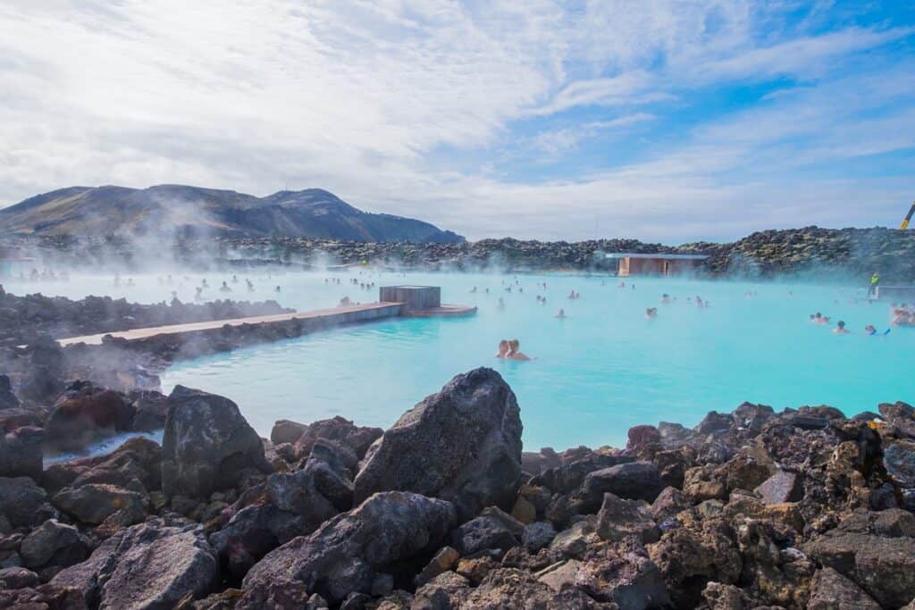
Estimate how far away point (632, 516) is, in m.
2.611
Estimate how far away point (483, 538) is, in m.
2.594
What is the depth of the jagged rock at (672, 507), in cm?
277.3
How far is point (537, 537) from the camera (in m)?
2.656
